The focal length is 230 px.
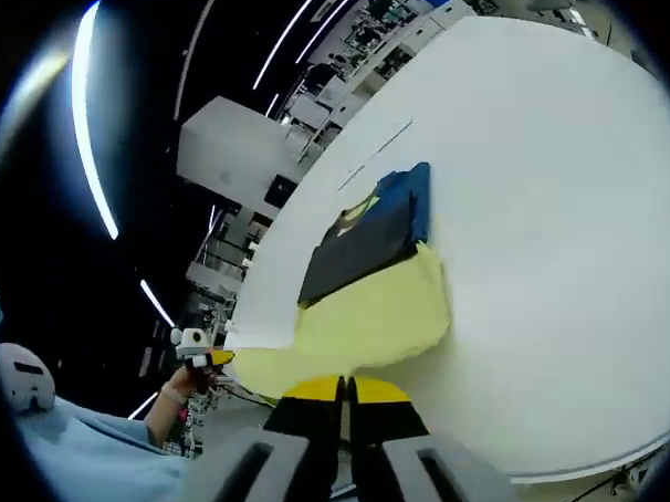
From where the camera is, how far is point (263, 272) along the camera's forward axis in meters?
1.140

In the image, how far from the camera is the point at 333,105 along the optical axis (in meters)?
2.128

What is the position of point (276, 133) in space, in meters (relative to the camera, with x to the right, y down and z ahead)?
(-0.843, -1.714, 3.001)

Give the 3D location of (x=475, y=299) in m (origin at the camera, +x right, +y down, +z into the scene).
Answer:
(0.121, 0.040, 0.171)

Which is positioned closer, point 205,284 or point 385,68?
point 385,68

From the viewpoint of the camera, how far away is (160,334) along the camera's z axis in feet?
15.129

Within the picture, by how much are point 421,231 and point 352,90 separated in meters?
2.352

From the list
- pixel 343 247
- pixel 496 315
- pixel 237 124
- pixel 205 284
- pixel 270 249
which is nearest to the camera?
pixel 496 315

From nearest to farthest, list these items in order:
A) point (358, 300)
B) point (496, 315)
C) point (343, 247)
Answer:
point (496, 315)
point (358, 300)
point (343, 247)

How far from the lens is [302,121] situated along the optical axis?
2.300 metres

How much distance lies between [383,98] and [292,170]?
2.296 meters

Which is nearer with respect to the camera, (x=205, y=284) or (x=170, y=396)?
(x=170, y=396)

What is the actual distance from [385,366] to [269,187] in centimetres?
313.7

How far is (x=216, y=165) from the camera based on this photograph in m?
2.819

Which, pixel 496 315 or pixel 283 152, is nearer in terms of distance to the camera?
pixel 496 315

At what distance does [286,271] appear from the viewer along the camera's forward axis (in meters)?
0.754

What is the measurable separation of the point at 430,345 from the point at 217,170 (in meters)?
3.469

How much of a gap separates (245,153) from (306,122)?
916mm

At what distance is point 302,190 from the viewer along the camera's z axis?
4.077 ft

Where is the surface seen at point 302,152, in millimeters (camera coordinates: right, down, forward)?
(-397, -1201, 2628)

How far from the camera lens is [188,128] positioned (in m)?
2.312

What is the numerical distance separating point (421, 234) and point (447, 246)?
4.0 centimetres

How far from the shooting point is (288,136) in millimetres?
2502
